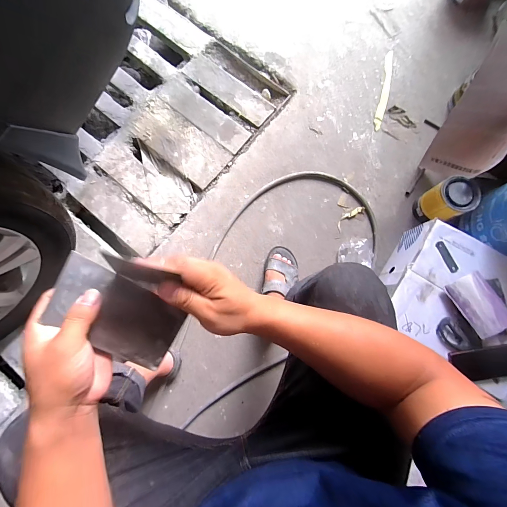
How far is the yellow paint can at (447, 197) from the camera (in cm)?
84.1
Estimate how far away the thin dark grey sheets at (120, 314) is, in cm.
29.2
